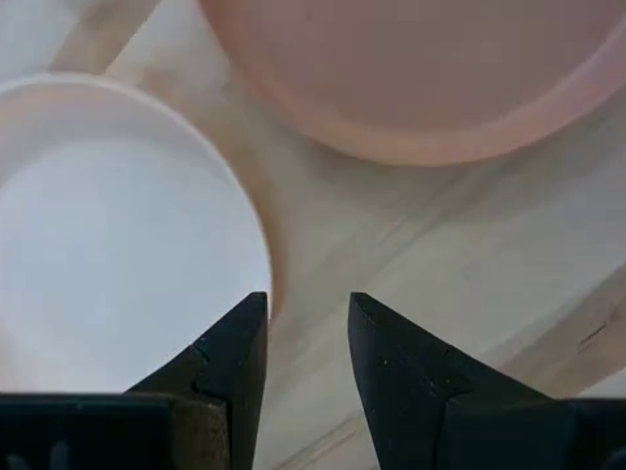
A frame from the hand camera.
Q: How far away does the spot at pixel (x=574, y=89) sit from the point where this was shot?
A: 18.1 centimeters.
Q: distance from camera to the spot at pixel (x=519, y=226)?
A: 19.7 centimeters.
Q: Distance of the spot at pixel (x=125, y=80) relative to the spot at pixel (x=114, y=330)?
A: 13.2 centimeters.
